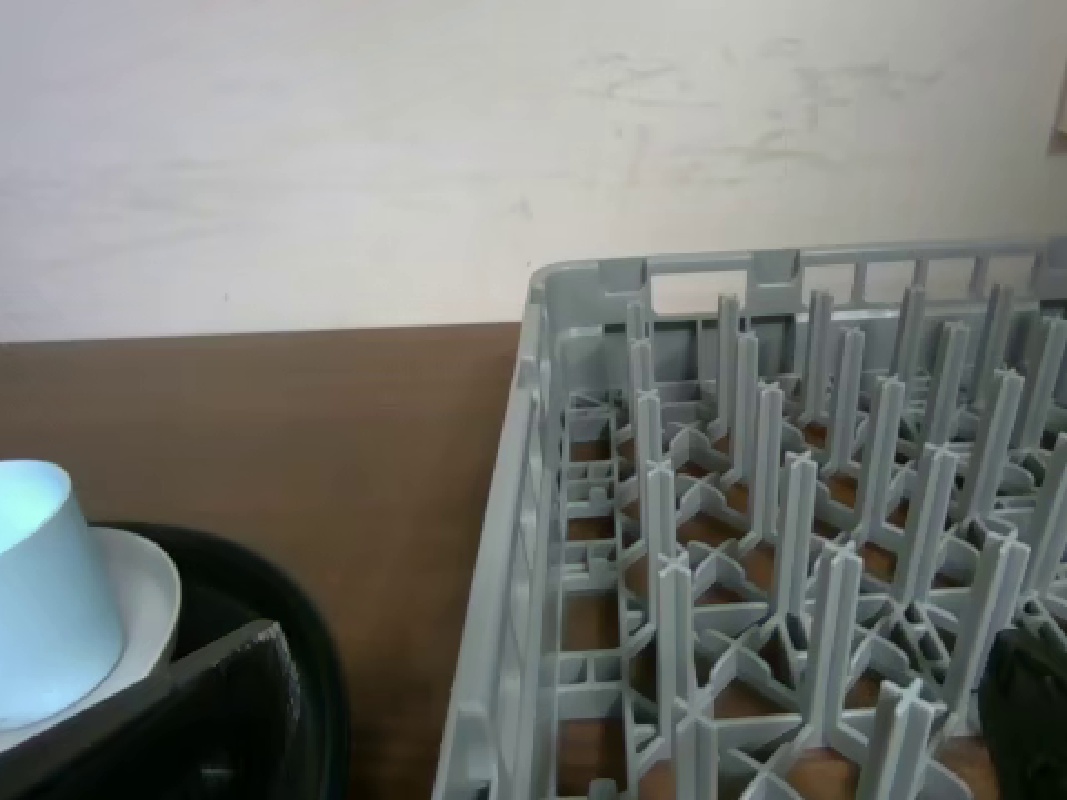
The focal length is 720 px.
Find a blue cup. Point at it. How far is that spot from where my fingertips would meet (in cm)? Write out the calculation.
Where the fingertips would meet: at (632, 662), depth ≈ 9.5 cm
Blue cup: at (25, 618), depth ≈ 25.4 cm
Forward = object depth − fingertip depth = 25.4 − 9.5 = 15.9 cm
Right of the fingertips ≈ -21.6 cm
Down from the fingertips ≈ 4.4 cm
Total distance = √(forward² + right² + down²) = √(15.9² + (-21.6)² + 4.4²) = 27.2 cm
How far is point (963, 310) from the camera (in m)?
0.449
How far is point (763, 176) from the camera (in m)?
0.574
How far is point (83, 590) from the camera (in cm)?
27.3
